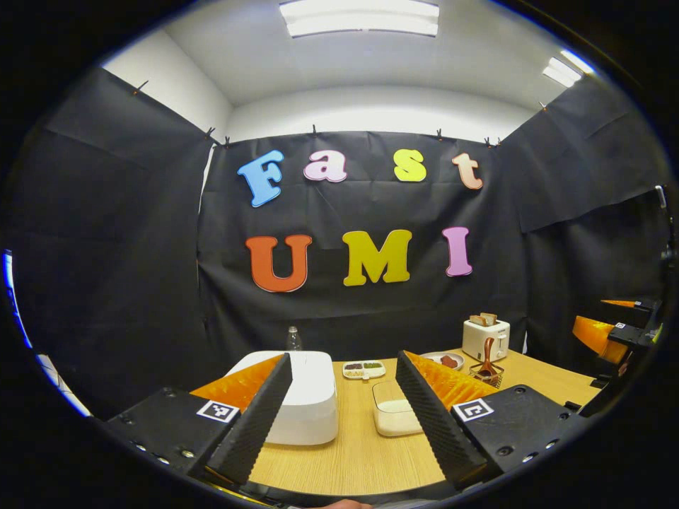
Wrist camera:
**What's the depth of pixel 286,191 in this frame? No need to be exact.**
The camera sees pixel 286,191 at a depth of 101 cm.

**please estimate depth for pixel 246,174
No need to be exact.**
The camera is separated from pixel 246,174 by 101 cm.

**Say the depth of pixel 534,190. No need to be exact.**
The estimated depth of pixel 534,190 from the camera is 81 cm.

